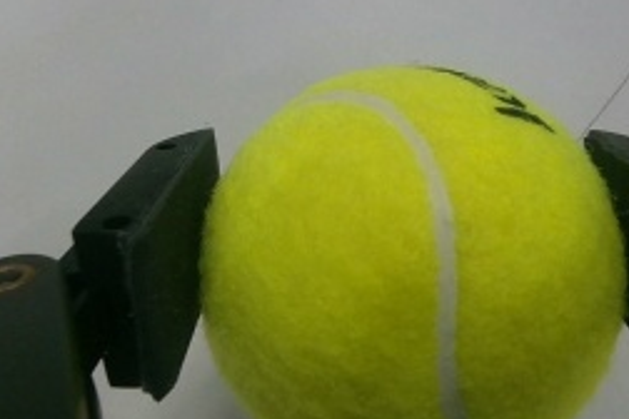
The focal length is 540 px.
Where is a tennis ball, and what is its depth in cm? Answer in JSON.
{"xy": [413, 263], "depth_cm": 7.1}
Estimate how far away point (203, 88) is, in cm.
15.5
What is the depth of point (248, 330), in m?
0.081
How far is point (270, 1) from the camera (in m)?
0.166
